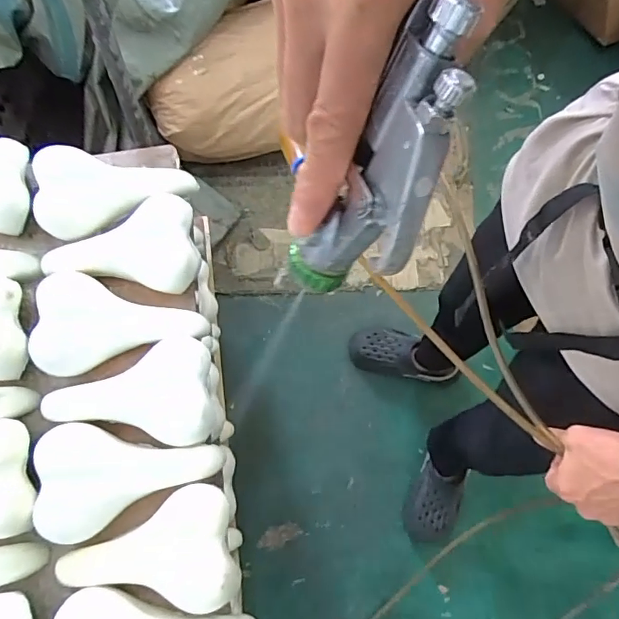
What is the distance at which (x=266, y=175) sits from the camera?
59.61 inches

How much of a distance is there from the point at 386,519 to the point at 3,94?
4.991ft

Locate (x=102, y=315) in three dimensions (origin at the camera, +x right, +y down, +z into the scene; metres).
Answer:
(-0.335, 0.010, 0.803)

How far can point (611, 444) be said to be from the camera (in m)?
0.454

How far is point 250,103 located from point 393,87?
4.048 feet

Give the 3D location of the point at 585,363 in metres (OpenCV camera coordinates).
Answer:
(0.266, 0.052, 0.481)

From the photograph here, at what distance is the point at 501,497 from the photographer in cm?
112.9

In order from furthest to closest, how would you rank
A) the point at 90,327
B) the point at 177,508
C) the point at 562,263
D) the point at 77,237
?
the point at 77,237 > the point at 90,327 > the point at 177,508 > the point at 562,263

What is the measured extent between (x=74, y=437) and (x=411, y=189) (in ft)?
2.356

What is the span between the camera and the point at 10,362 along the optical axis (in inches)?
30.81

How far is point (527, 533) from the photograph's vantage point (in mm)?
1224

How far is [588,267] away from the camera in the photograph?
0.428 metres

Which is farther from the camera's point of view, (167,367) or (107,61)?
(107,61)

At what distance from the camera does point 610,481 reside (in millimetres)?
446

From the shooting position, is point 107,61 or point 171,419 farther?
point 107,61

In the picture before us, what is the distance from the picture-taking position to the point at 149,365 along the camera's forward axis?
77.5cm

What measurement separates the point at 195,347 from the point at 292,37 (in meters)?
0.638

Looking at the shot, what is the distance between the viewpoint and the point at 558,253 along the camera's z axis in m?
0.460

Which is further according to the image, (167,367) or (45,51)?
(45,51)

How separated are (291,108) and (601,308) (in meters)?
0.353

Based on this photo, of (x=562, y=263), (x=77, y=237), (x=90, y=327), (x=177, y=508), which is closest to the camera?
(x=562, y=263)

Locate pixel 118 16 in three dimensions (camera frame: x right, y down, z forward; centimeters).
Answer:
(-48.5, -74.7, 126.6)

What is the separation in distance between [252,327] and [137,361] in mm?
566
